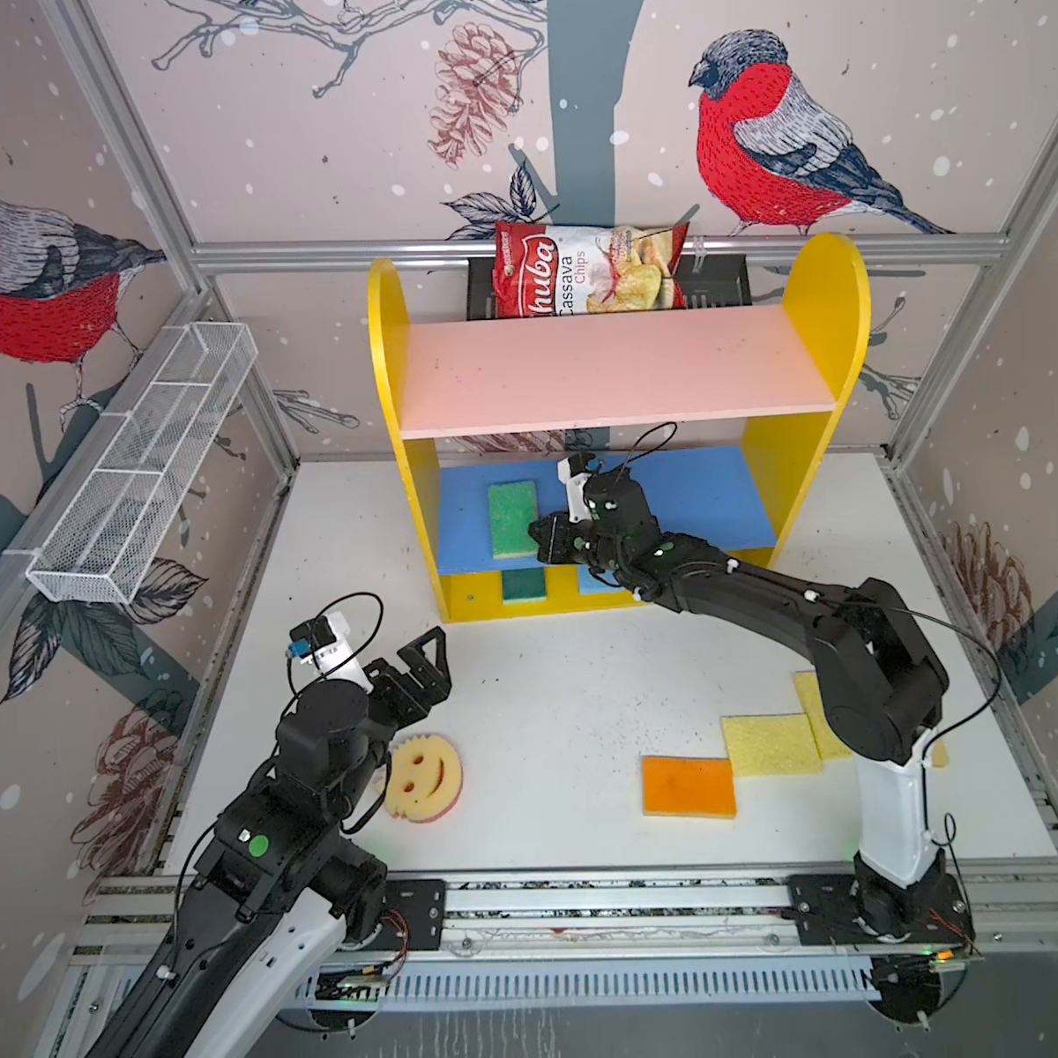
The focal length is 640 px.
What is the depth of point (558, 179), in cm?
90.3
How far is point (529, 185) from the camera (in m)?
0.905
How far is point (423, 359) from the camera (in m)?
0.772
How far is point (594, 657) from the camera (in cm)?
96.6
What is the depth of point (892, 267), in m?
0.991
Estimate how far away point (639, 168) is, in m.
0.893
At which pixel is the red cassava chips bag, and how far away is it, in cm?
(542, 271), 88.3 cm
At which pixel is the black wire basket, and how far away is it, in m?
(711, 279), 0.950 m
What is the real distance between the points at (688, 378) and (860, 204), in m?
0.436
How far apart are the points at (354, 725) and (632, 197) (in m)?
0.787
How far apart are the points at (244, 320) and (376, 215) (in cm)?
30.1
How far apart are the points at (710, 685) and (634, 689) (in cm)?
11.2
